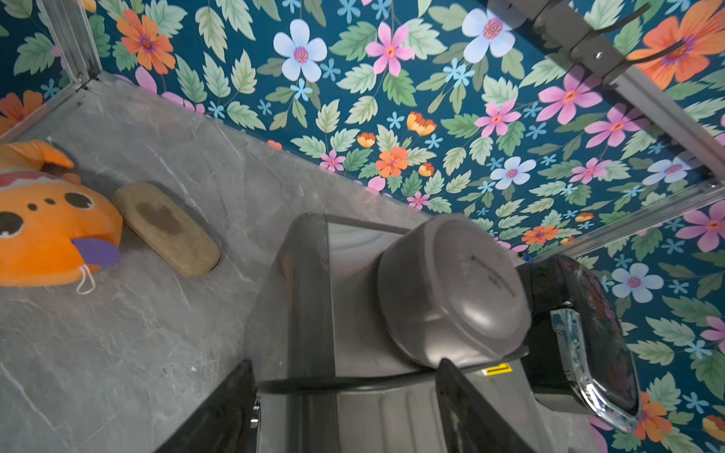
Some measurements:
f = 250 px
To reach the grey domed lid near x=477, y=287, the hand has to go right.
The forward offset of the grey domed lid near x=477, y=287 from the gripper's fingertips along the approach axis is 30 millimetres.
